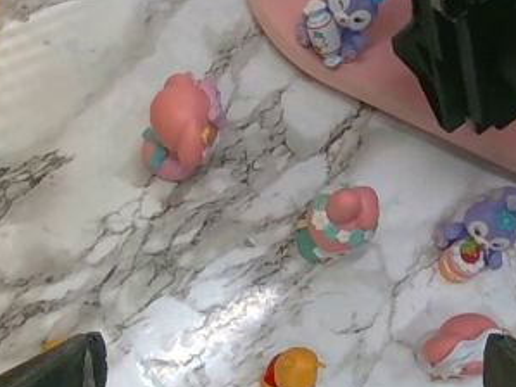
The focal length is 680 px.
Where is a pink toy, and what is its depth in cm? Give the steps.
Pixel: (187, 114)
Edges: (156, 173), (206, 78)
Apparent span = √((206 − 156)² + (173 − 78)²) = 107 px
Physical span ≈ 6.5 cm
Depth = focal length × physical span ÷ apparent span = 680 × 6.5 ÷ 107 = 41.3 cm
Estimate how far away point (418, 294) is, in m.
0.451
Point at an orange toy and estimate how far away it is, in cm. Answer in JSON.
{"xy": [290, 377], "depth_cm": 36.2}
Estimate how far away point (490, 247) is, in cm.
44.1
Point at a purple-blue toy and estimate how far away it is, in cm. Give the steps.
Pixel: (475, 241)
Edges: (470, 206), (503, 253)
Apparent span = √((503 − 470)² + (253 − 206)²) = 57 px
Physical span ≈ 3.7 cm
Depth = focal length × physical span ÷ apparent span = 680 × 3.7 ÷ 57 = 44.1 cm
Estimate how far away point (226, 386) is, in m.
0.390
